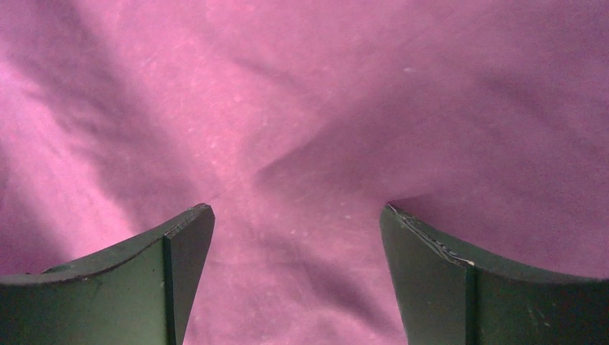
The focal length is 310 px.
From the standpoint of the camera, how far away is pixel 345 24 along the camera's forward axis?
0.429 ft

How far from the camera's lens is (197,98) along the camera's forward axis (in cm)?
16.9

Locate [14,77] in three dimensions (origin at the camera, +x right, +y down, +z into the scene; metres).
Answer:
(-0.209, -0.069, 0.224)

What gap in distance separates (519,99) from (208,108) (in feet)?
0.468

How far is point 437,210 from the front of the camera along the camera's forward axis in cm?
13.9

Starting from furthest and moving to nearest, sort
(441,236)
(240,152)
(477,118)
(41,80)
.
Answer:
1. (41,80)
2. (240,152)
3. (477,118)
4. (441,236)

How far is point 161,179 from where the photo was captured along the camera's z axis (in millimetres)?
197

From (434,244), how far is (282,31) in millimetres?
110

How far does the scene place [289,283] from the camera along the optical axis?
18.0 cm

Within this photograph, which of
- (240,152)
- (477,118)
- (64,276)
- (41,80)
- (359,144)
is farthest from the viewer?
(41,80)

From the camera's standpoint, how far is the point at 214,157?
0.575 ft

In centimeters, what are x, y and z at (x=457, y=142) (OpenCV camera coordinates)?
(6.5, -1.2, 13.0)

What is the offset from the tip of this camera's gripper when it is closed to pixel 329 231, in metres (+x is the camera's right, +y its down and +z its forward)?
(0.017, 0.012, 0.010)

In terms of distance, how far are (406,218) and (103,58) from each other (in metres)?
0.193

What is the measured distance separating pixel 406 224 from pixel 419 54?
0.068m

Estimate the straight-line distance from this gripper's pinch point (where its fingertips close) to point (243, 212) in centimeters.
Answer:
4.2

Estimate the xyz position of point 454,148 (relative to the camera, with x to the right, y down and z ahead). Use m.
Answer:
(0.064, -0.010, 0.131)

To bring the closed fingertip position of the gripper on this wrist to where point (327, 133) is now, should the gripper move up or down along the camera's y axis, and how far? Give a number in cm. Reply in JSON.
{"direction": "up", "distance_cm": 3.7}

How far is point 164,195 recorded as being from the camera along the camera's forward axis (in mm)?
201

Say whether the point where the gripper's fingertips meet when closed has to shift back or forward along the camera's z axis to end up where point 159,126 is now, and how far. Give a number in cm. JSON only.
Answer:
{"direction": "forward", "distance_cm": 3.4}

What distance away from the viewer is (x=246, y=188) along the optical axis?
173 mm

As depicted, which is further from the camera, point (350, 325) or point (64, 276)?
point (350, 325)

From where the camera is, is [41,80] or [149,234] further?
[41,80]

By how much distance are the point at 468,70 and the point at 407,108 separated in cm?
2.7

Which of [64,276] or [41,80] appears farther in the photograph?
[41,80]

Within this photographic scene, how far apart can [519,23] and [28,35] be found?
0.922ft

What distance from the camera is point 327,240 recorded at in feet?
0.530
